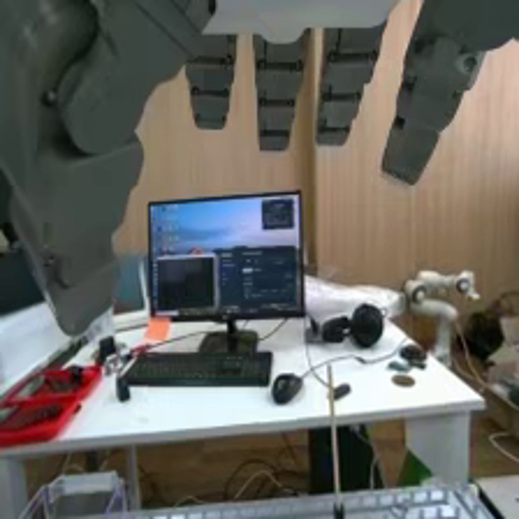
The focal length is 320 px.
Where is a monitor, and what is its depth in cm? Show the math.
Location: (228, 260)
Opposite edges: (149, 269), (302, 269)
Apparent size = 302 - 149 = 153 px
Real size ~ 52.0 cm
Depth = focal length * real size / apparent size = 320 * 52.0 / 153 = 108.8 cm
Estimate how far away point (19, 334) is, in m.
0.999
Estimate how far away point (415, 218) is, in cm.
257.7
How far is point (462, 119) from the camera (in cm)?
254.5
